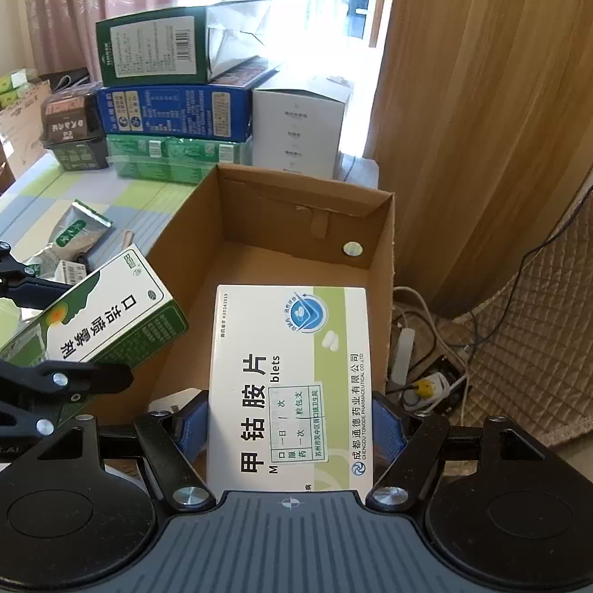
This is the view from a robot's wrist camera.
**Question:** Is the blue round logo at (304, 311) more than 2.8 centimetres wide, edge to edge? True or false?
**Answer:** false

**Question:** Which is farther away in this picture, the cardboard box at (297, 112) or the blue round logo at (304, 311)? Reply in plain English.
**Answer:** For the cardboard box at (297, 112) versus the blue round logo at (304, 311), the deeper object is the cardboard box.

